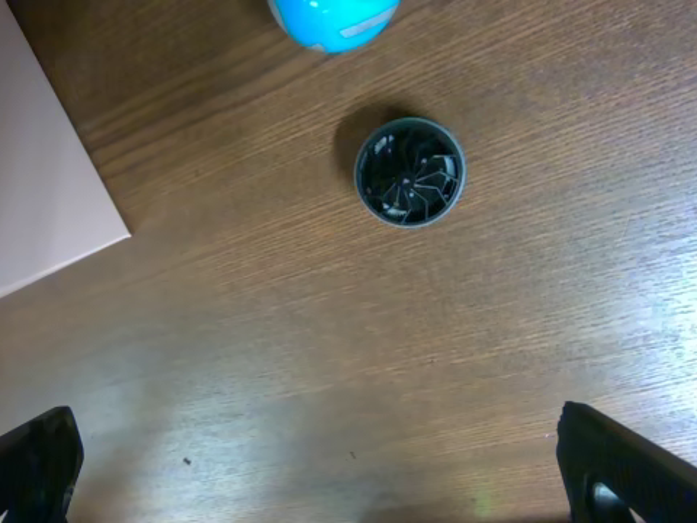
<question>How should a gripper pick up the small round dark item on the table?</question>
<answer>Gently, by its outer sides.</answer>
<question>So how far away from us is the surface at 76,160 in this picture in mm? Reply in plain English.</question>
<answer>Roughly 277 mm.</answer>
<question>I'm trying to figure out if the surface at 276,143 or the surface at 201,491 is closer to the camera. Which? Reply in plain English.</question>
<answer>That's the surface at 276,143.</answer>
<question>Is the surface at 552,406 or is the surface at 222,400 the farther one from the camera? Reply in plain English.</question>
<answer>The farther one is the surface at 222,400.</answer>
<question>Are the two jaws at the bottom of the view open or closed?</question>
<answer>They are open, with a wide gap between them.</answer>
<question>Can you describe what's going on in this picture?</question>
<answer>The camera looks down at a brown wood-grain surface with light reflecting off it. A small round dark object with pale lines radiating inside it sits on the wood, with part of a shiny bright blue object at the top edge and the corner of something flat and pale at the left. Two black gripper jaws reach in from the bottom corners.</answer>
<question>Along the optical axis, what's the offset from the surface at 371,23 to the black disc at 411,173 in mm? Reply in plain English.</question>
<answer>The black disc at 411,173 is farther by 31 mm.</answer>
